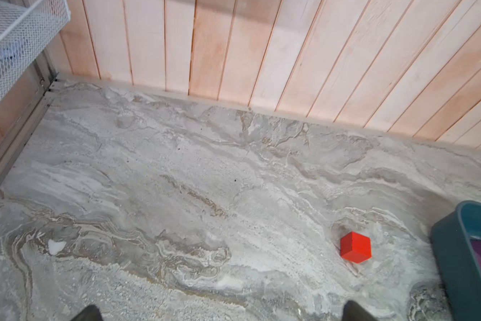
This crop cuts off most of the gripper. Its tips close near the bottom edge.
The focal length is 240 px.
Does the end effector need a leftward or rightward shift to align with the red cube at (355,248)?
Right!

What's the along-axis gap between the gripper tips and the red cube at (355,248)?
Close to 199 mm.

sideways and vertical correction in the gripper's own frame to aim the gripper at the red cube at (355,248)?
Shift 189 mm to the right and 151 mm down.

